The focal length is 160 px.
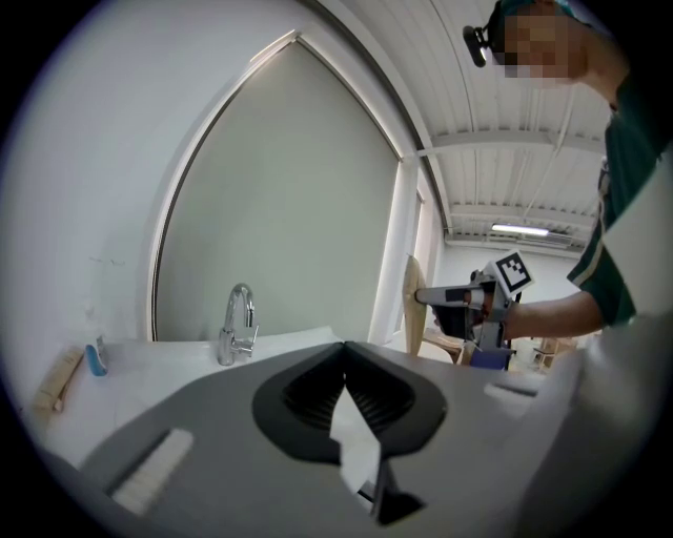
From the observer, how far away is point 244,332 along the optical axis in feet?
1.91

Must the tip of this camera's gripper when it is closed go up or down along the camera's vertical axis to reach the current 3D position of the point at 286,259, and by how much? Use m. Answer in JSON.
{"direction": "up", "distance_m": 0.097}

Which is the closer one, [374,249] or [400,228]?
[374,249]

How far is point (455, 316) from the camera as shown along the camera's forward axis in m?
0.22

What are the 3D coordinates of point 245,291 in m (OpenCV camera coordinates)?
(-0.206, 0.052, 0.318)

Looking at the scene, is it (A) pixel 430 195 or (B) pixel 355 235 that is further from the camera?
(A) pixel 430 195

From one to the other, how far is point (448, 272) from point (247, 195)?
4.46m

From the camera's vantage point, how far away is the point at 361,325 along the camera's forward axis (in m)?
1.32

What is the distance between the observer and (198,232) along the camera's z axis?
0.43 metres

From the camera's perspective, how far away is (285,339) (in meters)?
0.58

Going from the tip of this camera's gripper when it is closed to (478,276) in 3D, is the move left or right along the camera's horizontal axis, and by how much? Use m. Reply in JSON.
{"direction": "right", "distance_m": 0.226}

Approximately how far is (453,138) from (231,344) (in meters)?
2.46

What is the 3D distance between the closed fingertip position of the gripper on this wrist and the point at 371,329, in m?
1.51

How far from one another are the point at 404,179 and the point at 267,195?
1530 mm

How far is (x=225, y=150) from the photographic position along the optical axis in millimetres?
437

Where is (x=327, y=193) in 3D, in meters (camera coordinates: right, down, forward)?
(-0.064, -0.426, 0.853)

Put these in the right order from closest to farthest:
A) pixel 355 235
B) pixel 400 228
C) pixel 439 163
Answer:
pixel 355 235
pixel 400 228
pixel 439 163

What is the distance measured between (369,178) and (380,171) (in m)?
0.22

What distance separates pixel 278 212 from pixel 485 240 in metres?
4.69

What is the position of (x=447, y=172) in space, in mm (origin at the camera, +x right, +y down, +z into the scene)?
(1631, -1439, 1891)

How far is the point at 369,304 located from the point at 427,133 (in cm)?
184.1

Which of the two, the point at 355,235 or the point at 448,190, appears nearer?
the point at 355,235

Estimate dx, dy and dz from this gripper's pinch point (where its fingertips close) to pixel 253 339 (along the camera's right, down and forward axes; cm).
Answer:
(-25.3, 15.5, 29.3)

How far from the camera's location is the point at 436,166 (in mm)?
1636

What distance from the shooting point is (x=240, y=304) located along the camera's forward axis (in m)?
0.57

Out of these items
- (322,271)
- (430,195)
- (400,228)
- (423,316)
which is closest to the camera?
(423,316)

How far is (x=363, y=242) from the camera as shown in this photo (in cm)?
118.3
